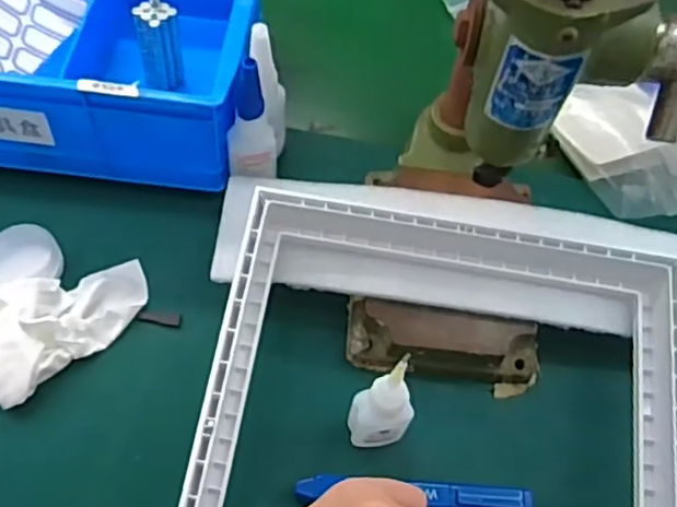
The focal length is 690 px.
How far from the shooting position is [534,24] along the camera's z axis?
303 millimetres

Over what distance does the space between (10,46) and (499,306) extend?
0.416m

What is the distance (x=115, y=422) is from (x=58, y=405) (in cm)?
3.9

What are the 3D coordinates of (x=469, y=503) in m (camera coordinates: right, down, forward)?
(0.081, 0.154, 0.407)

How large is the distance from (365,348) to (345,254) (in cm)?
6.4

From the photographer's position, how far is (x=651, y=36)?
0.331 meters

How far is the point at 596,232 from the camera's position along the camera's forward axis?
0.481m

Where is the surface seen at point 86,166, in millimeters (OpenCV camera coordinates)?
(-183, -60, 506)

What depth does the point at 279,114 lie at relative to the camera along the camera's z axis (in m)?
0.511

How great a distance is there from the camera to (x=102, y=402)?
1.443 ft

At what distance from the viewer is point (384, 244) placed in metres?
0.459

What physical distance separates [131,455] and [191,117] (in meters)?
0.224

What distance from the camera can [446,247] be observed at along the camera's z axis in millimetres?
459

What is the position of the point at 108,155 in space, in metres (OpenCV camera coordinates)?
(-0.163, -0.066, 0.494)

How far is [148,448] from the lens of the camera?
430mm

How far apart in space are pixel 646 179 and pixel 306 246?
0.245 metres

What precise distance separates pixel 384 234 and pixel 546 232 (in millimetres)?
109

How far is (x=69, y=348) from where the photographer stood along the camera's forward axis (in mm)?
443
